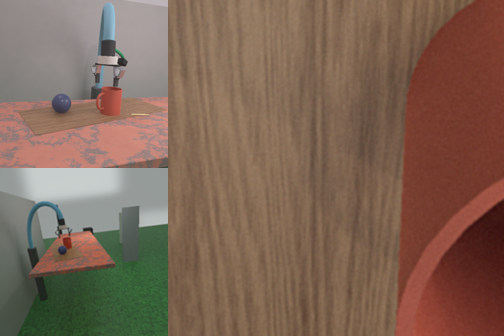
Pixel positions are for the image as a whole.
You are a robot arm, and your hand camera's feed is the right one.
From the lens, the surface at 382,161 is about 20.8 cm away.
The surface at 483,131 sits 11.3 cm from the camera.
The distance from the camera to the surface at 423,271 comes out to 10.6 cm.
